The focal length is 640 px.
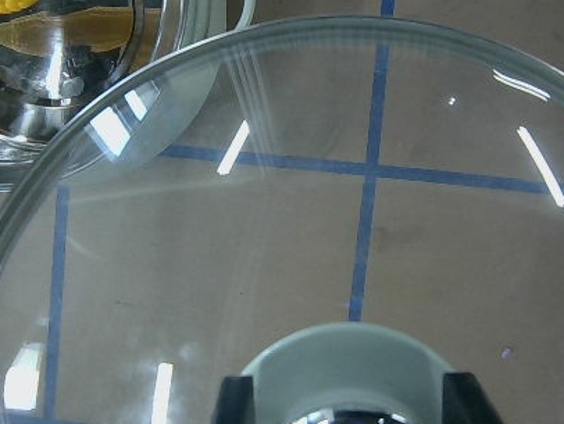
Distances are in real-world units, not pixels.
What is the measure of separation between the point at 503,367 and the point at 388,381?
373 mm

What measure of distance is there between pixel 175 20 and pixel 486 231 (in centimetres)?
27.6

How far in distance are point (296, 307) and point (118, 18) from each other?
0.251m

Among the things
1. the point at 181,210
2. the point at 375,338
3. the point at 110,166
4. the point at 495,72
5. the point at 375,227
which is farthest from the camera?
the point at 375,227

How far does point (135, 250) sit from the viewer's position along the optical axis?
0.460 metres

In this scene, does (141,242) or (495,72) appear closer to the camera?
(495,72)

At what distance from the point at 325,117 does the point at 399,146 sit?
0.197 feet

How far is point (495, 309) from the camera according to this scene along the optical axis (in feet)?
1.604

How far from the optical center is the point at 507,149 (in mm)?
475

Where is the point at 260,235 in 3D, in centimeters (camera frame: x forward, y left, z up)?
(47.0, 1.6, -1.7)

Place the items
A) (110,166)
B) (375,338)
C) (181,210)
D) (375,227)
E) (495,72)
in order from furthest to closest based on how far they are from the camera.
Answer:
(375,227) > (181,210) > (110,166) > (495,72) > (375,338)

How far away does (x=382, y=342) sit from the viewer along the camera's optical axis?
158mm

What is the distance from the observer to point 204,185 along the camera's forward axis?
441 millimetres

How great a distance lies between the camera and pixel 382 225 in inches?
19.33

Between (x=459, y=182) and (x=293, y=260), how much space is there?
0.455ft

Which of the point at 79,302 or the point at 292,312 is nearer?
the point at 79,302

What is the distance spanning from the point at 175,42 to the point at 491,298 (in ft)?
0.983

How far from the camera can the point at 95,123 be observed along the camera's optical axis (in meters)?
0.213

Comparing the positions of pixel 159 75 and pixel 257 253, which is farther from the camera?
pixel 257 253

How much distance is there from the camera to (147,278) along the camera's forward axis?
0.470 meters

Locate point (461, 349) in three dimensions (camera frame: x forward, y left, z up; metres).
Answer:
(0.495, -0.138, -0.105)

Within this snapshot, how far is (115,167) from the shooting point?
0.762ft

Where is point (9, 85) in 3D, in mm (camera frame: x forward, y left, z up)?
(462, 196, 91)
